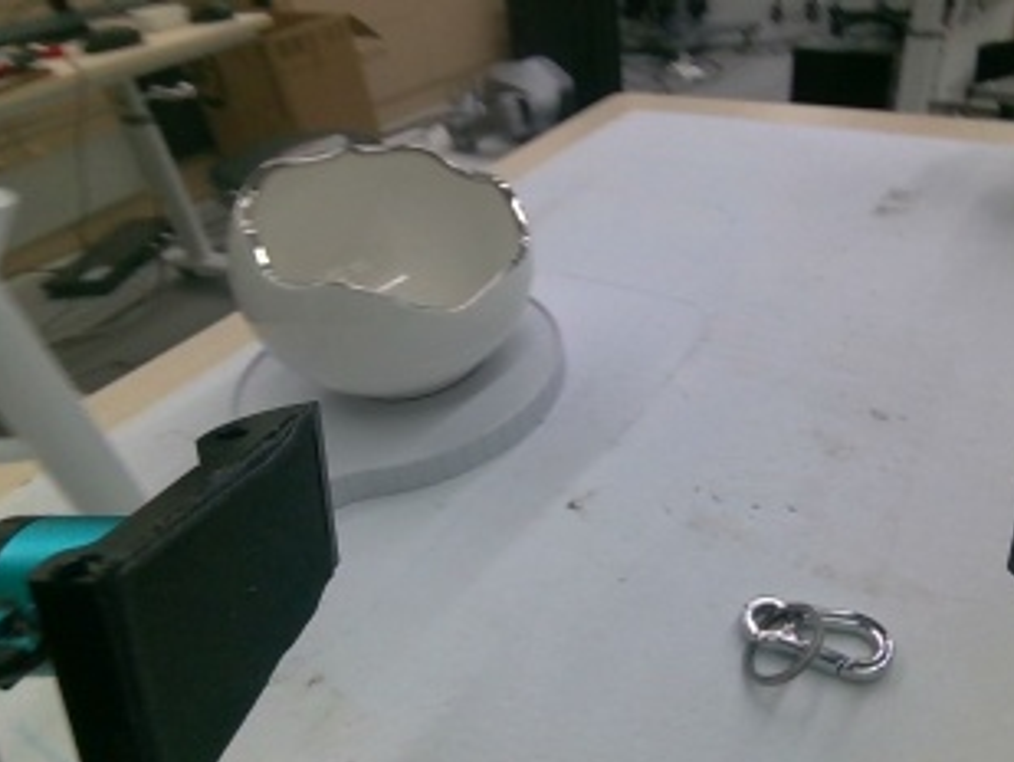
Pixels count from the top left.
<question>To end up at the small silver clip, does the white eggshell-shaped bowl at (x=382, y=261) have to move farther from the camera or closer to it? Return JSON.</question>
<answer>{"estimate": "closer"}</answer>
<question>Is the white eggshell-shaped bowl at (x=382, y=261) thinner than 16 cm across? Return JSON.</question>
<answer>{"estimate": true}</answer>
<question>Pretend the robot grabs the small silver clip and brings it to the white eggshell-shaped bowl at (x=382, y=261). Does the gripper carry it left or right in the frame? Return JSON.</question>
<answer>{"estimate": "left"}</answer>
